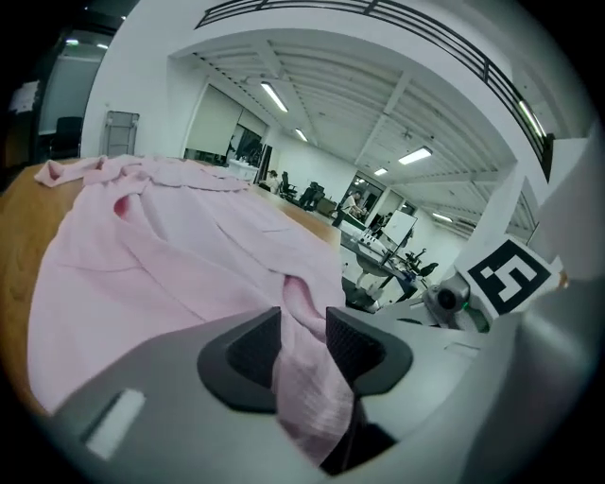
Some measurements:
Q1. what depth is the spot at 267,140 at
1. 32.41 m 2. 5.39 m 3. 9.80 m 4. 17.82 m
A1. 2

Q2. Depth of the pink robe @ 171,256 from the viewer?
1. 0.14 m 2. 0.24 m 3. 0.05 m 4. 0.08 m
A2. 1

Q3. What's the depth to the spot at 419,230?
1. 9.47 m 2. 13.50 m 3. 4.66 m 4. 6.65 m
A3. 3

Q4. Which of the spot at 283,357 and the spot at 289,239 is at the front, depth-wise?
1. the spot at 283,357 2. the spot at 289,239
A4. 1

Q5. How far would I have to move to get from the pink robe @ 171,256 to the spot at 202,120 in a straight line?
1. 4.81 m 2. 2.39 m 3. 1.19 m 4. 9.68 m
A5. 1

Q6. What distance is the spot at 202,120 from the camera at?
1. 1.80 m 2. 2.71 m
A6. 2

Q7. does the spot at 372,141 sit closer to the lens than the spot at 308,164 does
1. Yes 2. No
A7. 1

